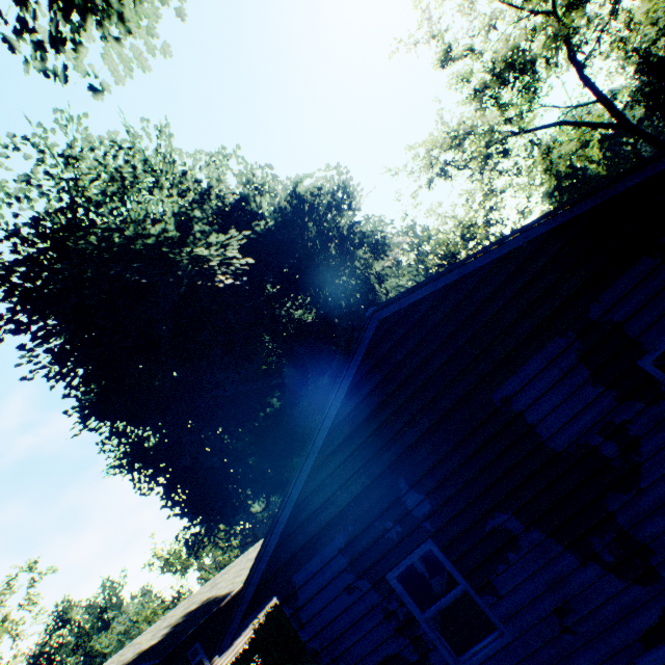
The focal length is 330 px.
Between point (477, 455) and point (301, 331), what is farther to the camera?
point (301, 331)

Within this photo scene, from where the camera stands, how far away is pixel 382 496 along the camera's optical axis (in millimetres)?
5707

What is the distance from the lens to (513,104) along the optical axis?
24172 millimetres

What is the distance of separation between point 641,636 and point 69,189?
22.6m

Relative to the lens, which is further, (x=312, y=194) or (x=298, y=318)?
(x=298, y=318)

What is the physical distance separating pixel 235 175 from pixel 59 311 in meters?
14.9

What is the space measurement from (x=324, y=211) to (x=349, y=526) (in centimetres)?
1801

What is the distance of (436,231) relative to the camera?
1556 inches

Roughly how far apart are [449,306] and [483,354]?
0.97 m

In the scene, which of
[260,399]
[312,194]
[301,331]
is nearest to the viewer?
[312,194]

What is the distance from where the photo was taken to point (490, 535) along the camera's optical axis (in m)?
5.03

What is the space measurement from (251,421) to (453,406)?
15985mm

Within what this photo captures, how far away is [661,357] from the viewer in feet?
36.1

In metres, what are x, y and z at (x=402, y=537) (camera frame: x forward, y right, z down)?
(5.51, 1.16, 3.40)

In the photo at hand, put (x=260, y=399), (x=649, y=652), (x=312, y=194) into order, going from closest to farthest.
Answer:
(x=649, y=652)
(x=312, y=194)
(x=260, y=399)

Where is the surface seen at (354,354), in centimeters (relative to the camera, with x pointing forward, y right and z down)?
(564, 38, 38)

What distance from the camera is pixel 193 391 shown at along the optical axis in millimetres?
19719

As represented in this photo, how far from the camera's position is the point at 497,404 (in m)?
5.20

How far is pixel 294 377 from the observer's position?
1998 centimetres

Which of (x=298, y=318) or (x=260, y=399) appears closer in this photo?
(x=260, y=399)

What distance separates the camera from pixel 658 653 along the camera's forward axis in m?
4.12

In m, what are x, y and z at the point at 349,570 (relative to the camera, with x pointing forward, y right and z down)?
(5.78, 0.30, 4.14)

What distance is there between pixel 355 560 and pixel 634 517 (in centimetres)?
413
